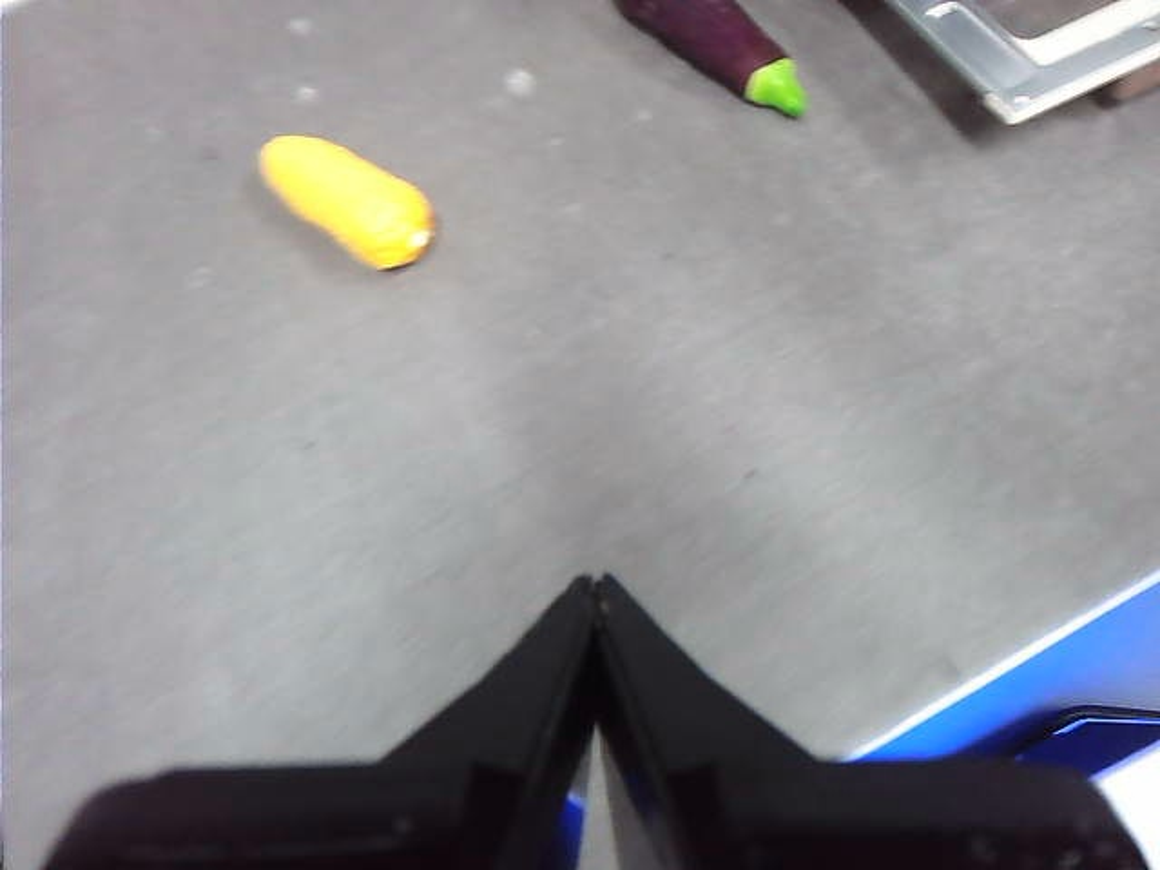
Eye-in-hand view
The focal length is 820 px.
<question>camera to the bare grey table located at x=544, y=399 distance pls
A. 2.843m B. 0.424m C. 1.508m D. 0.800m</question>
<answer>B.</answer>
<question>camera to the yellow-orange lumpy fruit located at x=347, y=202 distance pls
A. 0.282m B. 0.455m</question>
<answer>B.</answer>
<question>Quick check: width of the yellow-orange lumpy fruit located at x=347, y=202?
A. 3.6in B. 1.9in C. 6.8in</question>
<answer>B.</answer>
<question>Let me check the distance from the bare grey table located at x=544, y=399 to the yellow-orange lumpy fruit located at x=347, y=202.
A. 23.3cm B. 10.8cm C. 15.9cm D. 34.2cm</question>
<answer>C.</answer>
